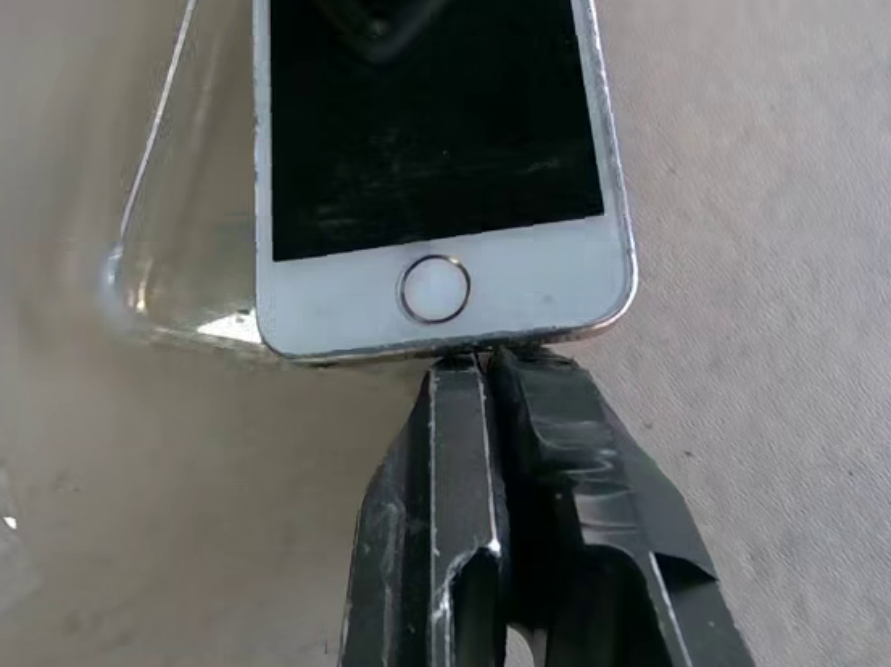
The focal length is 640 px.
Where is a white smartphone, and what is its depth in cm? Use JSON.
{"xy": [442, 202], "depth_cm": 9.6}
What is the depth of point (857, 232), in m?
0.108
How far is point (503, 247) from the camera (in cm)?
9.2
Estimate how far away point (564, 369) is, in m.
0.088
